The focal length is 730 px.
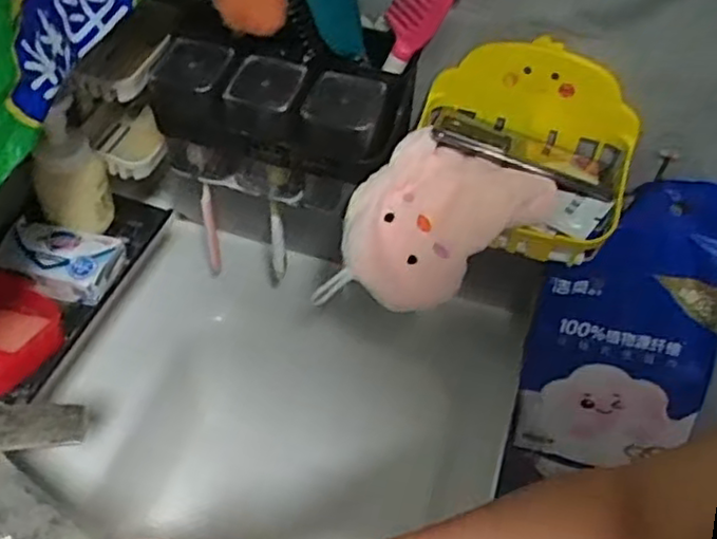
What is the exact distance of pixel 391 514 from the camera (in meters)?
0.814

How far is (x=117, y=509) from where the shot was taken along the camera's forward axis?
0.742m

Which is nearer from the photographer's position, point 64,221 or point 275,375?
point 64,221

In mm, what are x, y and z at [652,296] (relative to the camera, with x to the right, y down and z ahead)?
(297, 27, 740)

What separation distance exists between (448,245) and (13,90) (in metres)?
0.338

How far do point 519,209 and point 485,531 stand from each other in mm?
273

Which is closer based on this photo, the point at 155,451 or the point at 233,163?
the point at 233,163

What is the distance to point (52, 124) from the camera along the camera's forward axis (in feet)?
2.075

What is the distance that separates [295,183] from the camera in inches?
26.73

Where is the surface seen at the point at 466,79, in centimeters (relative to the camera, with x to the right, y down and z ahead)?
(10.2, -18.0, 68.8)

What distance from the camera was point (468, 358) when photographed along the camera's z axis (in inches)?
32.85

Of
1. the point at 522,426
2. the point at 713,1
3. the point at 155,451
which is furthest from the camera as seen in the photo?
the point at 522,426

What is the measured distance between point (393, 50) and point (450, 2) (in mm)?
66

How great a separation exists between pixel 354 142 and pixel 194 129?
0.490ft

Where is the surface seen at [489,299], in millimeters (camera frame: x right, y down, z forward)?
(158, 36, 883)

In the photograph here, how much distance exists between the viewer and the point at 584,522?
463 millimetres

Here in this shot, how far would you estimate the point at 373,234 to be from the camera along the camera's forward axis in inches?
23.15

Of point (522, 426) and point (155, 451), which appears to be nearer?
point (155, 451)

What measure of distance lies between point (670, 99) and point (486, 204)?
224 mm

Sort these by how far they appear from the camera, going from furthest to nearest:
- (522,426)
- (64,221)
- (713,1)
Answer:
1. (522,426)
2. (64,221)
3. (713,1)

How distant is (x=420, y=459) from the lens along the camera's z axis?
2.686 feet

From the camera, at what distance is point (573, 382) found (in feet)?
2.602

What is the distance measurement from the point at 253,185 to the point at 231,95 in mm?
108
